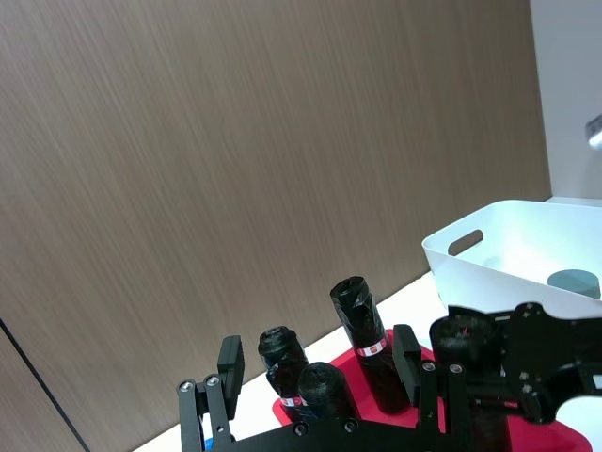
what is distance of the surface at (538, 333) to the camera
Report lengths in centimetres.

24.4 centimetres

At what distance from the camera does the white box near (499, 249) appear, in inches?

24.7 inches

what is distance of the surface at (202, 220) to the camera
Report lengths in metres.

0.511 metres

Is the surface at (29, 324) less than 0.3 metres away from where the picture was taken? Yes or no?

no

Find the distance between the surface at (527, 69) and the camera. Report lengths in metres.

0.745 metres

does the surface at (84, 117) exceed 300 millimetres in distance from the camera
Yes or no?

yes

